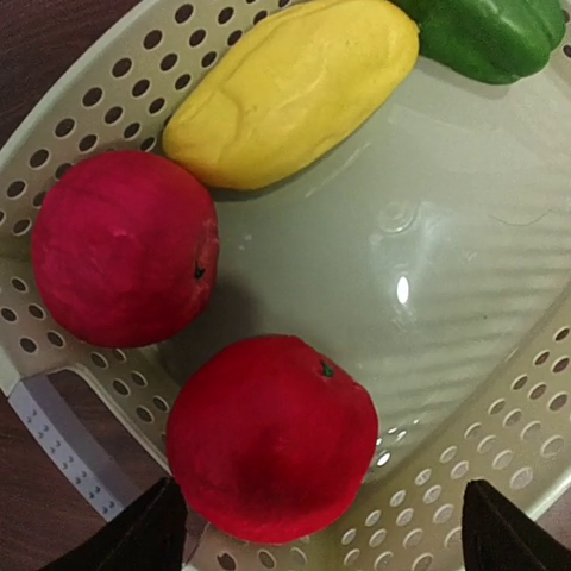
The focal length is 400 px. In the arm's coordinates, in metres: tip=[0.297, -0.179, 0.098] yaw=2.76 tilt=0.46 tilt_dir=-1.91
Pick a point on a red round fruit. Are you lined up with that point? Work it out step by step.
Red round fruit: at (271, 438)
Spot straight below the gripper: (325, 468)
Offset right in the picture ≈ -0.016 m
Offset up in the picture ≈ 0.011 m
Picture right, in the arm's axes = (cos(yaw), sin(yaw)) = (cos(2.76), sin(2.76)) = (-0.928, 0.372)
Picture up, in the arm's axes = (-sin(yaw), cos(yaw)) = (-0.372, -0.928)
Move = offset right * picture right + offset up * picture up = -0.016 * (-0.928, 0.372) + 0.011 * (-0.372, -0.928) = (0.011, -0.016) m
Goal = tip + move = (0.297, -0.179) + (0.011, -0.016) = (0.308, -0.195) m
Length of the move = sqrt(0.011^2 + (-0.016)^2) = 0.019 m
Lined up (within 0.02 m)? 0.019 < 0.02, so yes
